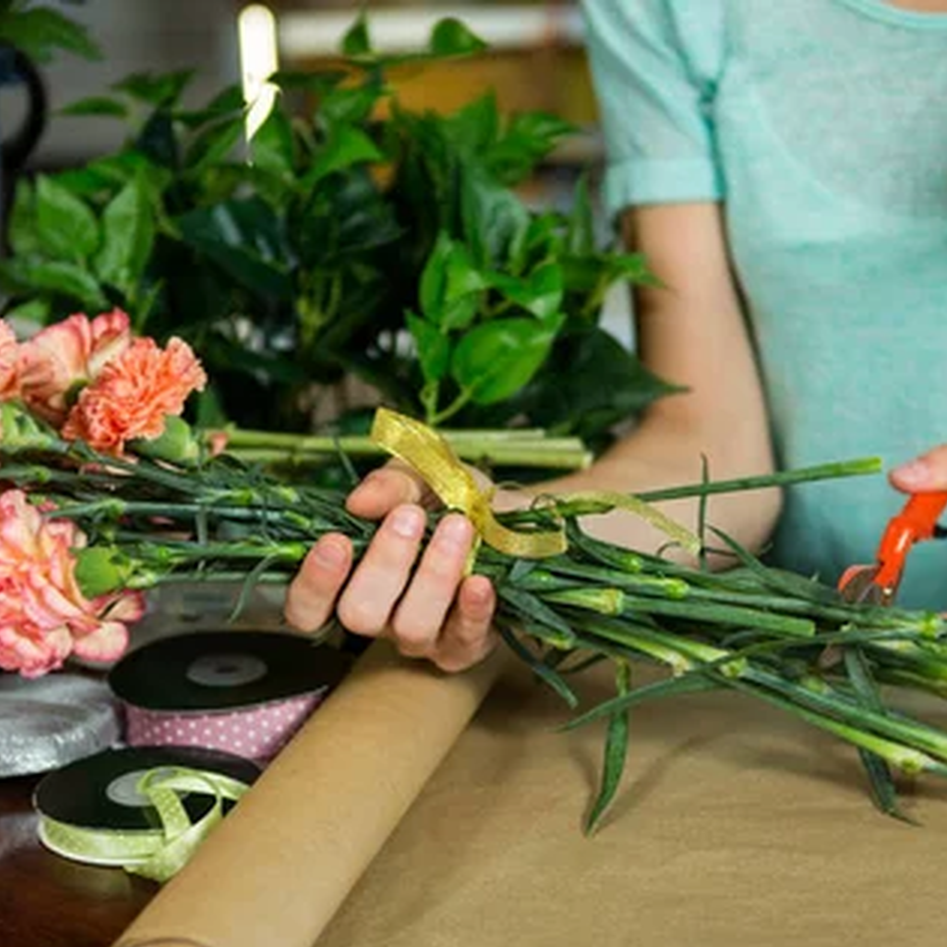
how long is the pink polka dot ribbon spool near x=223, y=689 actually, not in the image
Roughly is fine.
9 cm.
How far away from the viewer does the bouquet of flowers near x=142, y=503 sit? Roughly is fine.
119 cm.
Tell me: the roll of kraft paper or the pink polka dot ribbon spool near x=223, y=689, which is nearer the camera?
The roll of kraft paper.
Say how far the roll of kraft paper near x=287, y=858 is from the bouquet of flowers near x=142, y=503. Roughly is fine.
18 cm.
